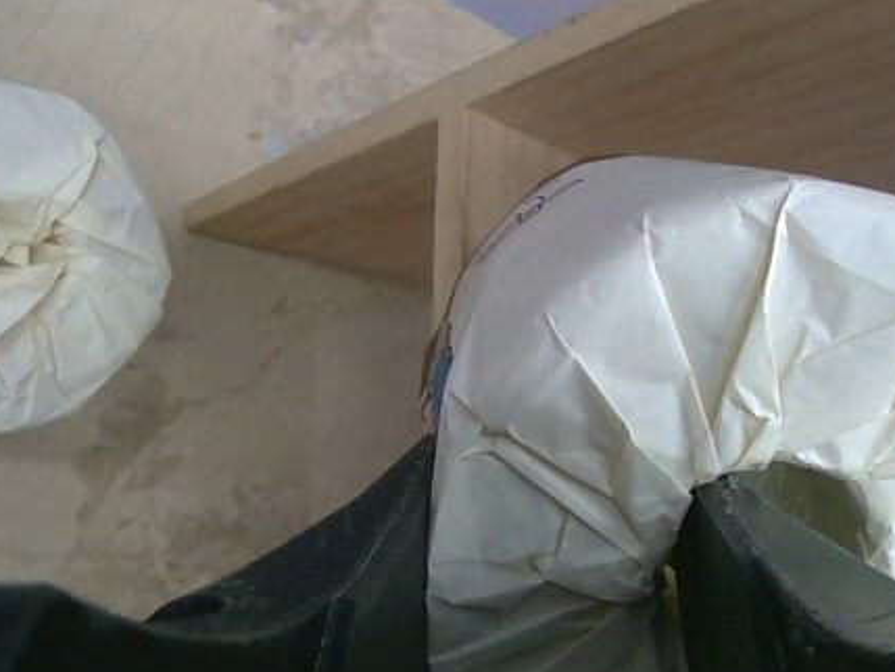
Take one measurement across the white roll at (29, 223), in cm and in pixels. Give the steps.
Actual size ≈ 10.9 cm
Opposite edges: (29, 90), (29, 424)
Apparent size = 424 - 90 = 334 px
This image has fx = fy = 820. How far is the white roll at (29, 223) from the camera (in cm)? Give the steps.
Depth = focal length × actual size / apparent size = 820 × 10.9 / 334 = 26.8 cm
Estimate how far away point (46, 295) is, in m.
0.261
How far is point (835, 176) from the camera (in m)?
0.334
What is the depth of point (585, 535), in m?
0.116
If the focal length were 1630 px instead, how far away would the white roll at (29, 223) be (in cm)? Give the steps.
Depth = focal length × actual size / apparent size = 1630 × 10.9 / 334 = 53.2 cm
